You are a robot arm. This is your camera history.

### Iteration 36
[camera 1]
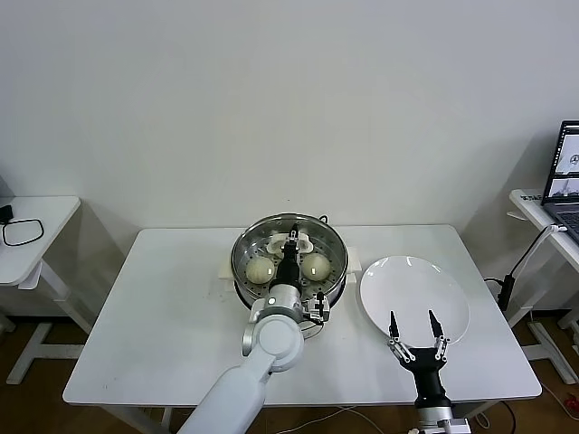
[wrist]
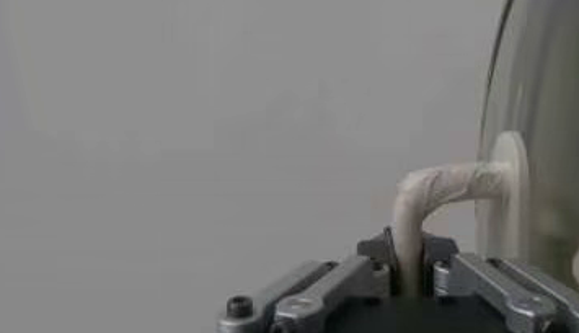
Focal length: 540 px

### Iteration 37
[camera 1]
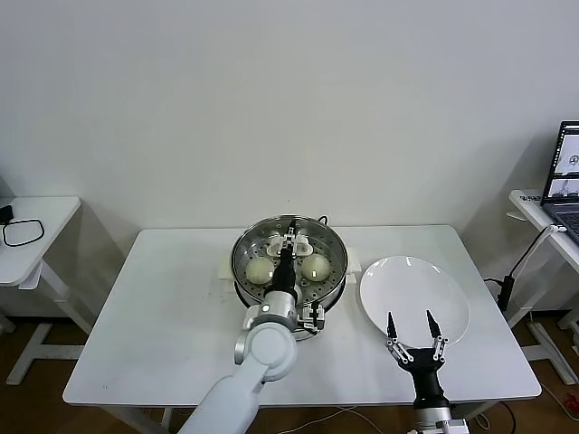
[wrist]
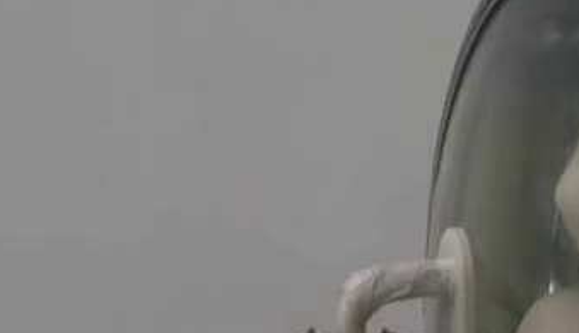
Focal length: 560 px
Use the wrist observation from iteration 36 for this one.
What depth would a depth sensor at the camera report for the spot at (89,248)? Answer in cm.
54.0 cm

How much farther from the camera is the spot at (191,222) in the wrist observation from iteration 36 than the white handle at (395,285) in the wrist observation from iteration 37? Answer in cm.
32.9 cm

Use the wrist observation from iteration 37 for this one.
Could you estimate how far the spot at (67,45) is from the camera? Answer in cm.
53.1 cm

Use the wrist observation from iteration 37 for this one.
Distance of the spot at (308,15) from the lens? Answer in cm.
54.1 cm

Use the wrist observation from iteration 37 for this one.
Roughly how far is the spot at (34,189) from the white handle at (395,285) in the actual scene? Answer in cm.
41.5 cm

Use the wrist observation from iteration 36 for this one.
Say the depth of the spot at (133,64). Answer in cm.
52.2 cm

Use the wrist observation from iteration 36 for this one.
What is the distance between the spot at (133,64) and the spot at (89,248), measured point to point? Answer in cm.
17.6 cm

